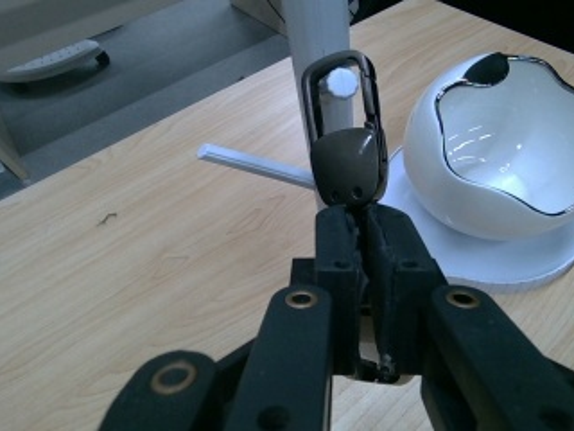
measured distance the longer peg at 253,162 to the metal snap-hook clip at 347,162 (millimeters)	57
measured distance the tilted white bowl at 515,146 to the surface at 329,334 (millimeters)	305
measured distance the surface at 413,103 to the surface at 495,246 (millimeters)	199
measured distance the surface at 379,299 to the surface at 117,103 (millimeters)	1679
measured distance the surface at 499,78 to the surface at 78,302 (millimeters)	351
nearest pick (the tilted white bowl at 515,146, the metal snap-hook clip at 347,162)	metal snap-hook clip
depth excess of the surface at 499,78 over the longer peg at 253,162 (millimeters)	77
